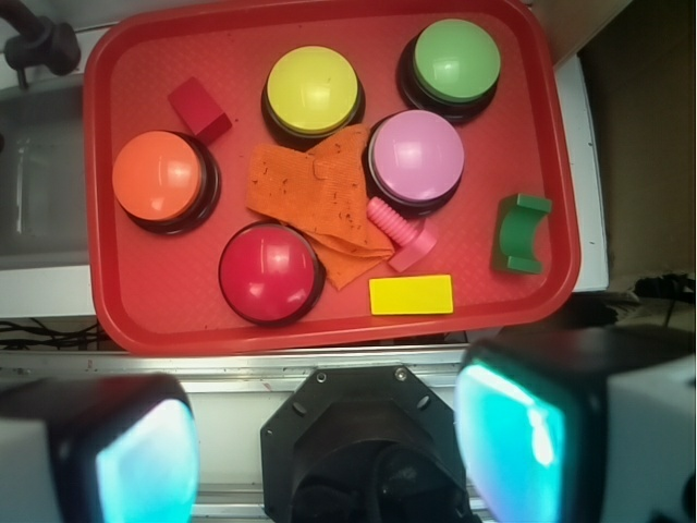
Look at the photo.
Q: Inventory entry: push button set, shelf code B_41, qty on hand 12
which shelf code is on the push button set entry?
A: B_41
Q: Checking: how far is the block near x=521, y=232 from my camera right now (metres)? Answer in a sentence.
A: Looking through the camera, the block near x=521, y=232 is about 0.292m away.
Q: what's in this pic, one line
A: A wrist camera view looking down at a tray of colourful push buttons, toy blocks, a pink toy bolt and a crumpled cloth, with the gripper at the bottom.
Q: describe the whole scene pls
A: A red tray holds five round domed buttons in orange, yellow, green, pink-purple and red, along with an orange cloth, a pink toy bolt and a few coloured blocks. The tray sits on a light surface, with a grey basin and a dark tap-like fitting at the left. Two gripper fingers with glowing cyan faces and a black mount show at the bottom edge.
